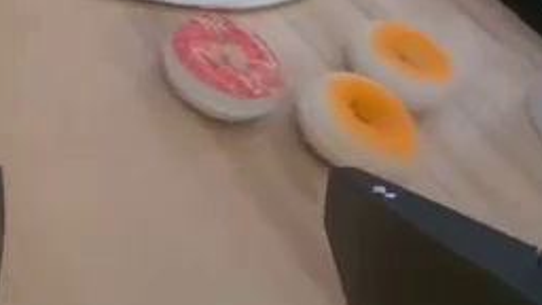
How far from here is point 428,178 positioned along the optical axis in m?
0.305

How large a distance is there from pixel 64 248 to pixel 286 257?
0.249ft

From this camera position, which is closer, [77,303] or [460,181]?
[77,303]

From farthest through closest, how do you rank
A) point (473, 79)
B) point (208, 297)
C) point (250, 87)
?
1. point (473, 79)
2. point (250, 87)
3. point (208, 297)

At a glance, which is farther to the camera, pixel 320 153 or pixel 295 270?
pixel 320 153

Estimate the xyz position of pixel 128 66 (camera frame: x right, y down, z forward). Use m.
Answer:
(-0.055, -0.033, 0.263)

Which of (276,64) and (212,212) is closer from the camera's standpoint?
(212,212)

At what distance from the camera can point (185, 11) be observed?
0.304m

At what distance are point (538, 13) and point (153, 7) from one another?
0.862 feet

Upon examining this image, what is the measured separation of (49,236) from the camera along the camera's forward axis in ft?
0.653

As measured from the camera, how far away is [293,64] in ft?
1.035

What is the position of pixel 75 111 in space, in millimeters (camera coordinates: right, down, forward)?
(-68, -14, 235)

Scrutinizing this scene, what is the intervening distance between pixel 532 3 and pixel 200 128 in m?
0.279

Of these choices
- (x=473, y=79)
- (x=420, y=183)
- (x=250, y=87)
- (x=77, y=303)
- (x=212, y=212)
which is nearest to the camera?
(x=77, y=303)

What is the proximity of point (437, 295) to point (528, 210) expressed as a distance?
251 millimetres

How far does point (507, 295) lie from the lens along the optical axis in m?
0.076

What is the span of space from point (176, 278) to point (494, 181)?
16.8cm

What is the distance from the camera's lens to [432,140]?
0.325 meters

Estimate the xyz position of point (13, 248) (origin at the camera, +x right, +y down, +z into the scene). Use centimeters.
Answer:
(-7.3, 2.8, 19.1)

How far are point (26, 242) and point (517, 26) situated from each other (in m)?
0.350

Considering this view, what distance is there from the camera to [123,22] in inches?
11.00

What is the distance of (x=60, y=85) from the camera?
23.9cm

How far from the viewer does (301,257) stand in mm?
242
